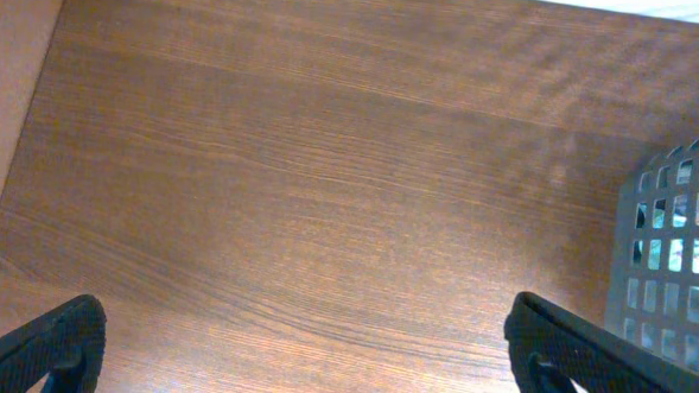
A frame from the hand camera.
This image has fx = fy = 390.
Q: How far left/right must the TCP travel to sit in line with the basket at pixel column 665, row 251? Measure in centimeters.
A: 30.1 centimeters right.
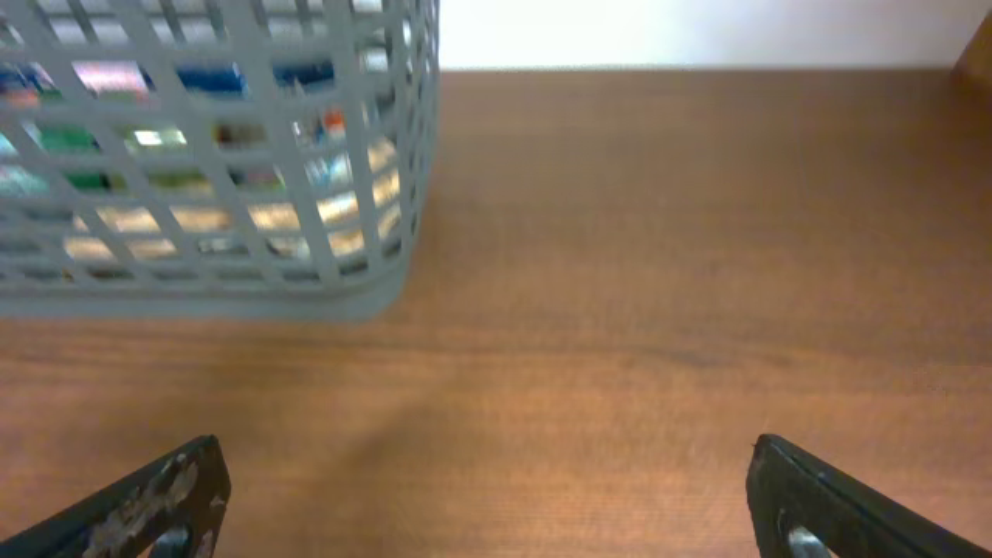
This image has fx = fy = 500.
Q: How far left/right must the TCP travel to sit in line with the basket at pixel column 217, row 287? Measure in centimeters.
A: 16.4 centimeters left.
